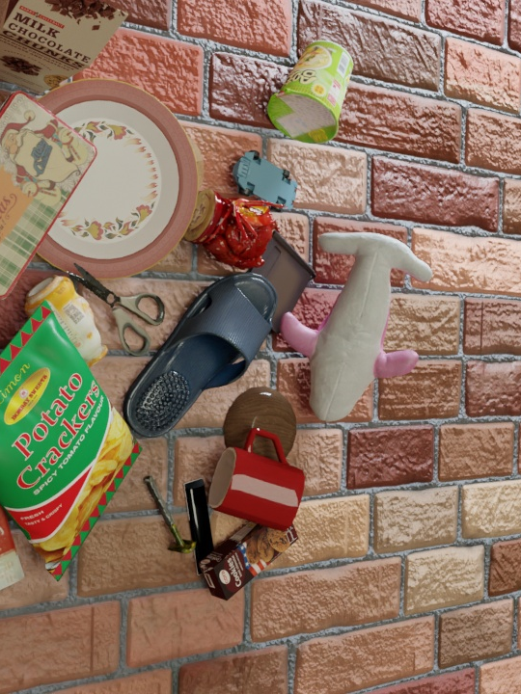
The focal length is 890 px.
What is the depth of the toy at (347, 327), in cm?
120.1
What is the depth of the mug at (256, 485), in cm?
113.4
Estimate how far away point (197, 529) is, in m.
1.141
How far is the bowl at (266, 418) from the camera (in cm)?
118.5
